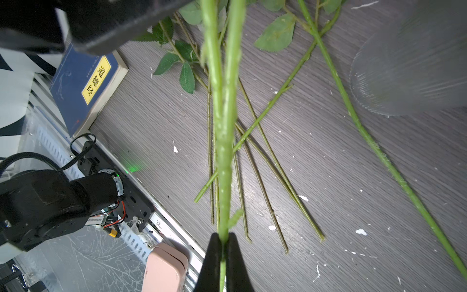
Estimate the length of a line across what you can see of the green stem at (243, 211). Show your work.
Physical span ≈ 13.3 cm
Edges: (233, 153), (249, 243)
Apparent span = √((249 - 233)² + (243 - 153)²) = 91 px
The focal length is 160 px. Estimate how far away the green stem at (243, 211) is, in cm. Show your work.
Distance from the camera = focal length · physical span / apparent span = 160 · 13.3 / 91 = 23.4 cm
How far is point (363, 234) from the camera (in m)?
0.201
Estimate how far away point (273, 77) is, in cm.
21.2
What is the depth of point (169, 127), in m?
0.276
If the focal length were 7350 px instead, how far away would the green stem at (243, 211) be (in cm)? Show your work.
Distance from the camera = focal length · physical span / apparent span = 7350 · 13.3 / 91 = 1074.2 cm
